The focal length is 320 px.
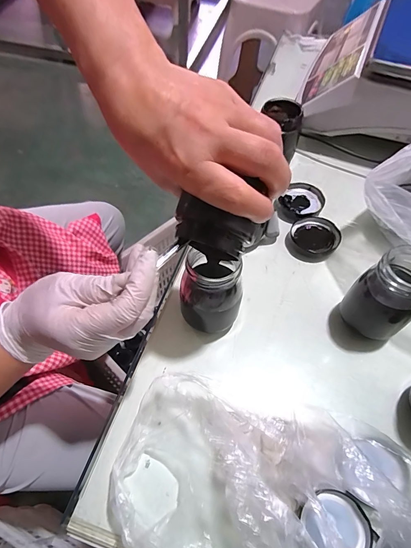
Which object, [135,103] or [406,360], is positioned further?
[406,360]

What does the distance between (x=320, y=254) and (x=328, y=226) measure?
0.157 ft

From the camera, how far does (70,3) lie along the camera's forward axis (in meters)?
0.246

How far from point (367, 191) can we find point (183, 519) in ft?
1.290

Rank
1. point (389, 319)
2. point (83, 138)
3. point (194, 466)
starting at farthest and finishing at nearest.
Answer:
point (83, 138), point (389, 319), point (194, 466)

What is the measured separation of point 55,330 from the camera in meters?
0.216

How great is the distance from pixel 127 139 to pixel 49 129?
5.960 feet

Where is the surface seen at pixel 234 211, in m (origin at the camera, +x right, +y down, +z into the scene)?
(0.018, -0.035, 0.229)

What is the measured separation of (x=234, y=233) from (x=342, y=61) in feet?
1.602

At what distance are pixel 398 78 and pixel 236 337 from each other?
40.5 cm

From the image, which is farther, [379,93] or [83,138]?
[83,138]

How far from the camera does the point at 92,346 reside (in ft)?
0.730

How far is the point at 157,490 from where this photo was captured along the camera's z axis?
9.99 inches

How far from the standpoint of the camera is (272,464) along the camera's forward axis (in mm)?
254

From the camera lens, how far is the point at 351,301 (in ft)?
1.216

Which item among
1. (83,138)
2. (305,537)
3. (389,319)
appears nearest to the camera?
(305,537)

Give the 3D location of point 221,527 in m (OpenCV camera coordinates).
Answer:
(0.015, 0.224, 0.234)

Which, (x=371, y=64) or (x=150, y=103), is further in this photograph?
(x=371, y=64)

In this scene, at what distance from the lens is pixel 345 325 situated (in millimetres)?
372

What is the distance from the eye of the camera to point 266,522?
8.13 inches

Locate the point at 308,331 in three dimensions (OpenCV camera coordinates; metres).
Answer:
(0.119, 0.075, 0.372)

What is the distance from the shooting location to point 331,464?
24.9 centimetres

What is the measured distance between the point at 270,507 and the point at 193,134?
0.886 feet
